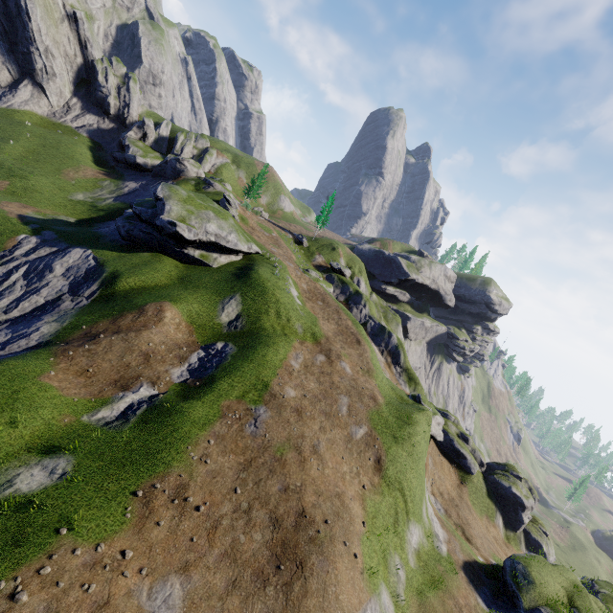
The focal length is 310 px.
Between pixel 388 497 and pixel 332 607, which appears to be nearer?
pixel 332 607

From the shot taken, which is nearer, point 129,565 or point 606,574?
point 129,565

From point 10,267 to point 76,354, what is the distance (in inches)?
661

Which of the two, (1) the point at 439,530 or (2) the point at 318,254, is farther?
(2) the point at 318,254

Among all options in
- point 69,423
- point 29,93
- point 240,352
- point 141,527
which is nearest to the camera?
point 141,527

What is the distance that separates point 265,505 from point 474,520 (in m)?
28.8

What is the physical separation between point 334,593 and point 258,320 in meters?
20.6

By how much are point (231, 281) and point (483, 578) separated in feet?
108

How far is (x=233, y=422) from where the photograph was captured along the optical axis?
1912 centimetres

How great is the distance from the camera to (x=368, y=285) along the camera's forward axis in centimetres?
6397

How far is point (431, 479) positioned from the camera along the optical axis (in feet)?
107

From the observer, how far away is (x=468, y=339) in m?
78.0

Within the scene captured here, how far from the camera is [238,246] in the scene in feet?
121

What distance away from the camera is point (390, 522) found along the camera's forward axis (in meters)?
19.7

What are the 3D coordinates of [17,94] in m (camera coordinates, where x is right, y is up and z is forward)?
(-51.79, 38.05, 54.97)

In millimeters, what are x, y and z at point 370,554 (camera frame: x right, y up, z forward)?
(3419, -13291, 16453)

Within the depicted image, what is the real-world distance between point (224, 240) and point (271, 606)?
31.7 meters

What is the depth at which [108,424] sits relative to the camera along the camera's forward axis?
17094mm

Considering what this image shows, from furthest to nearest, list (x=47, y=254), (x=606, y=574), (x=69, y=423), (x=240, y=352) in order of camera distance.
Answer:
1. (x=606, y=574)
2. (x=47, y=254)
3. (x=240, y=352)
4. (x=69, y=423)

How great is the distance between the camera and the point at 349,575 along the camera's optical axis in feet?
47.7

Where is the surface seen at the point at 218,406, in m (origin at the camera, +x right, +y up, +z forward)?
(-5.68, -6.49, 19.86)

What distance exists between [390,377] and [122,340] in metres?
31.6

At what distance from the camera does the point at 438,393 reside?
253 ft
